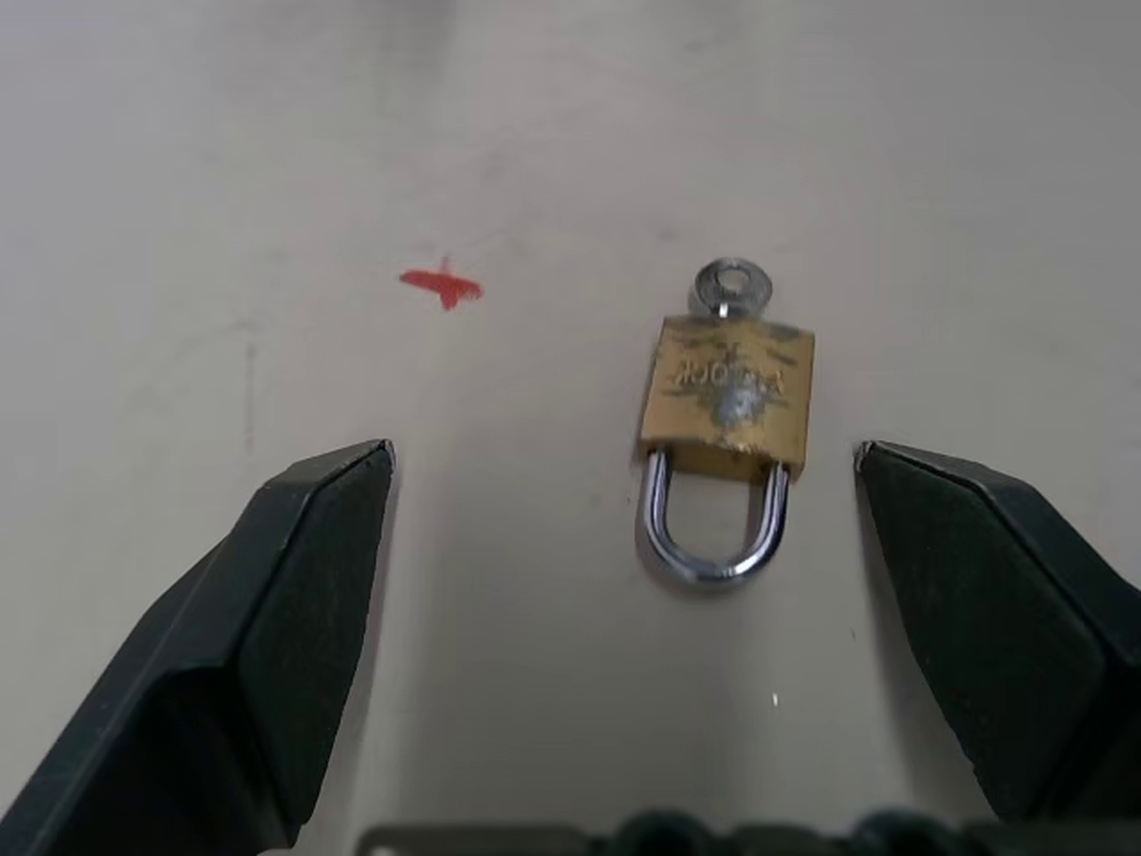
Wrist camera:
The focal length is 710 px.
The padlock: how wide? Answer: 2.3 centimeters
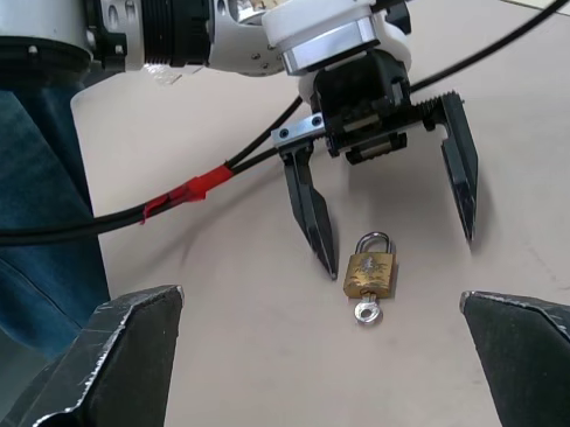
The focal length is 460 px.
The brass padlock: how wide? Answer: 2.3 centimeters
